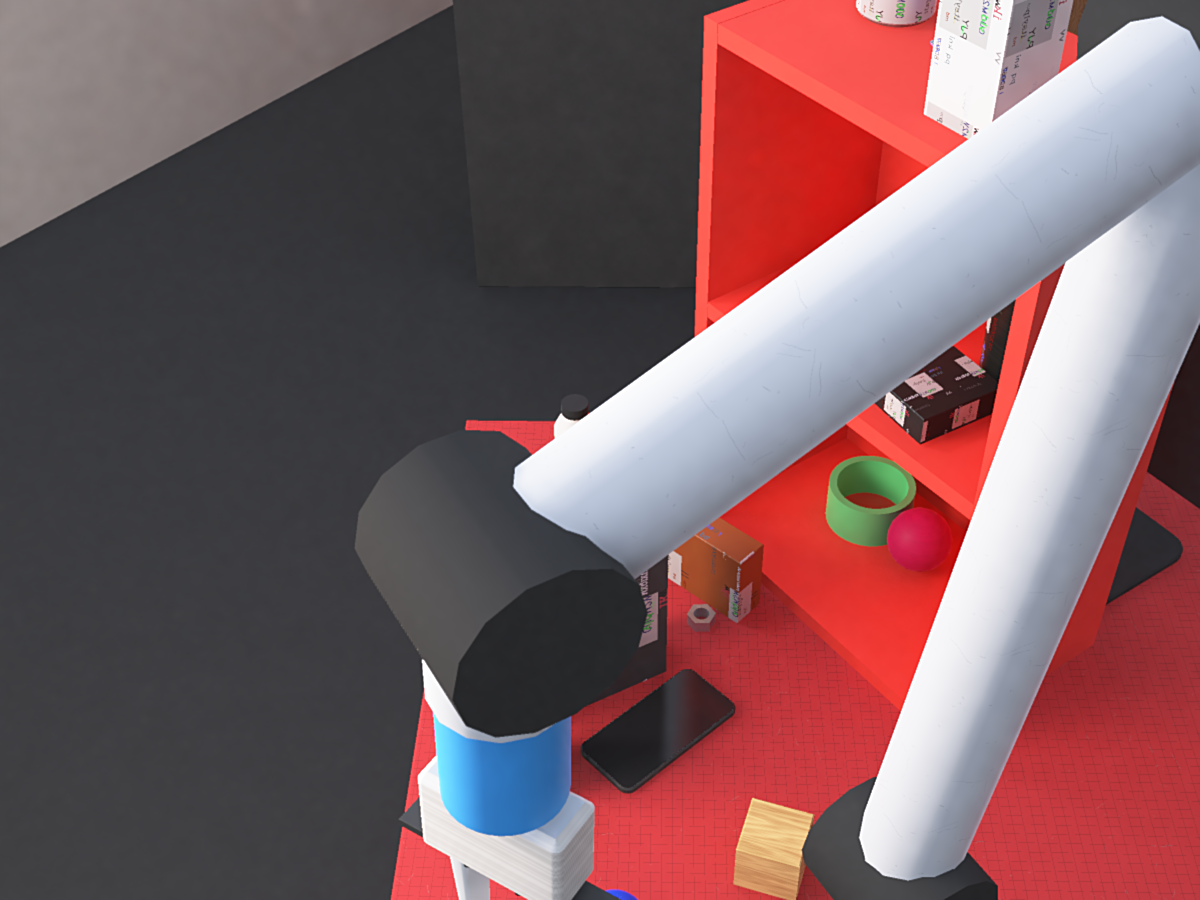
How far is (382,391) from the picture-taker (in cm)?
308.5

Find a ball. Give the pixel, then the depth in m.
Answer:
[919,539], 1.526 m

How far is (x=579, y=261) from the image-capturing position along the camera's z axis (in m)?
3.297

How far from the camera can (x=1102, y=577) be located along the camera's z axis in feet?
4.696

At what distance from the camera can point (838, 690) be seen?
1.476m

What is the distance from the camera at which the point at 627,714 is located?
144.8 centimetres

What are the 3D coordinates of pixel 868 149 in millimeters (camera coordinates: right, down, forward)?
(263, -295, 1464)

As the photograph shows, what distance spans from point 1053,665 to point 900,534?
19.7 cm

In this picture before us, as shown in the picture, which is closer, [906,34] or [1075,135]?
[1075,135]

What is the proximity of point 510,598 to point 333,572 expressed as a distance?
2.133m

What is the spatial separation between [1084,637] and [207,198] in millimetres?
2721

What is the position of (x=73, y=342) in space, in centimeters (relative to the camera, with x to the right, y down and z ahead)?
(-113.8, -23.2, 322.9)

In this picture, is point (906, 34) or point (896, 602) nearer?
point (906, 34)

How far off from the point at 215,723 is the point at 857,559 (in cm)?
129.7

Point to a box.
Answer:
[941, 397]

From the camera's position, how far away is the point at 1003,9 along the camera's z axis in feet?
3.372

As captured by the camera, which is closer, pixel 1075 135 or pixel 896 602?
pixel 1075 135

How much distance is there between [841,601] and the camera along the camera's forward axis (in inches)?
60.65

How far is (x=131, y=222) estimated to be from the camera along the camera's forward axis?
357.9 cm
